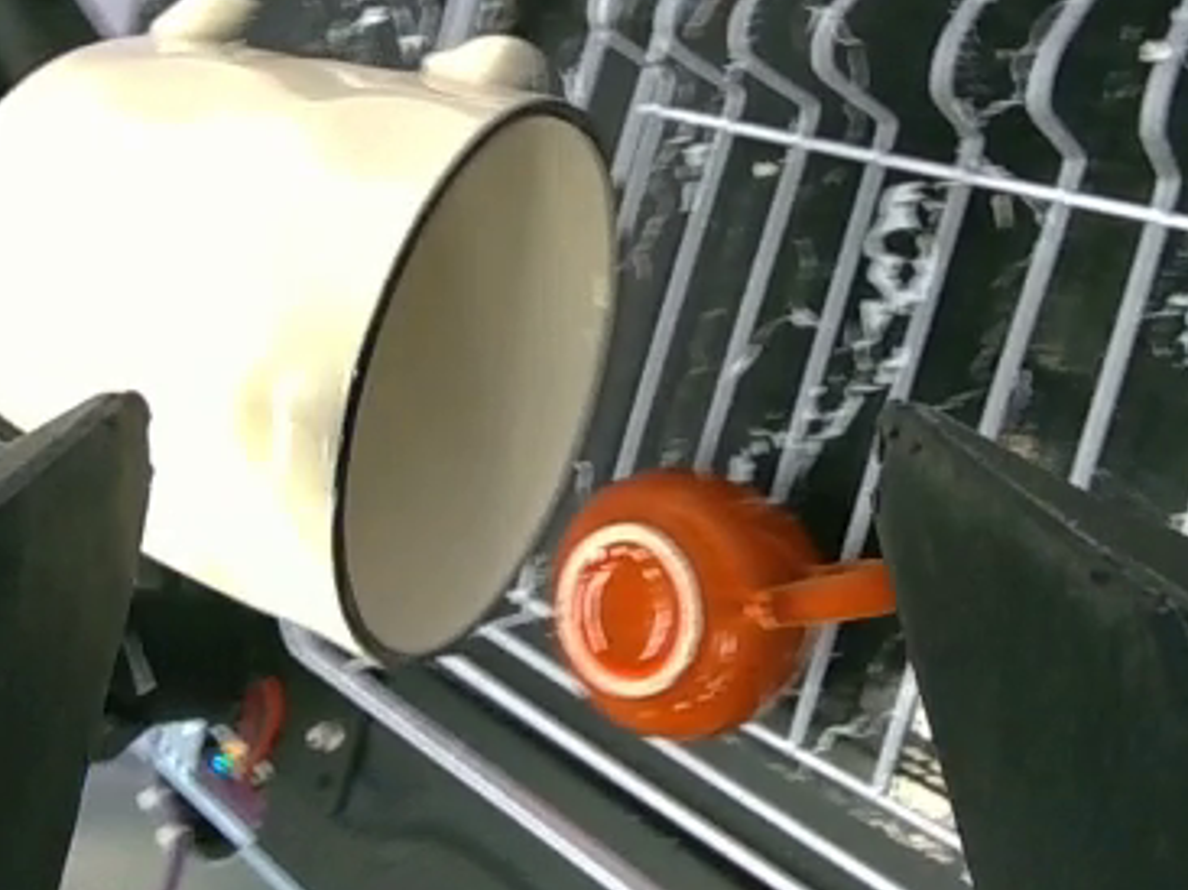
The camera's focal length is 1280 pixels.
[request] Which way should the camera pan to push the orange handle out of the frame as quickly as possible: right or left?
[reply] Left
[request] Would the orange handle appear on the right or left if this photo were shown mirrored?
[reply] Left
